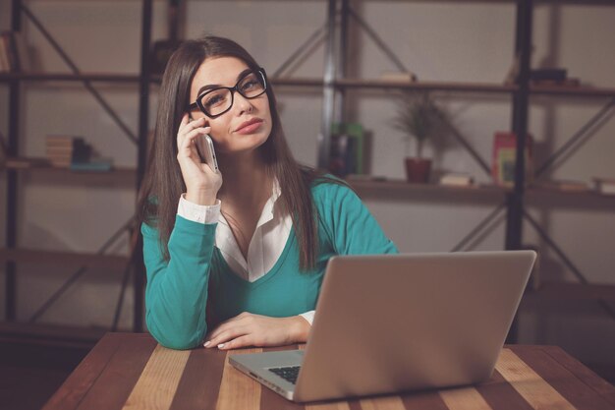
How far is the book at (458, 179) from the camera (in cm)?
352.3
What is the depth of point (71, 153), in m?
3.768
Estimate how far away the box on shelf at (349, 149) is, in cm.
360.6
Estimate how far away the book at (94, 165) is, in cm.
370.3
